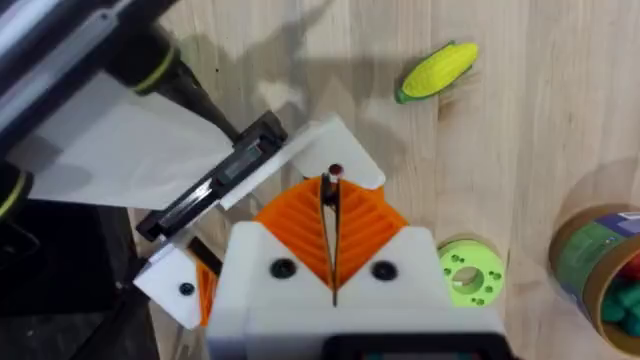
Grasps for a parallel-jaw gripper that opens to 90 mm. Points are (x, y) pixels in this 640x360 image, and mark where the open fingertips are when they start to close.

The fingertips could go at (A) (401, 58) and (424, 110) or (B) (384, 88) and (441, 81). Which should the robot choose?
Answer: A

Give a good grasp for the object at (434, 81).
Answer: [[420, 48], [445, 96]]

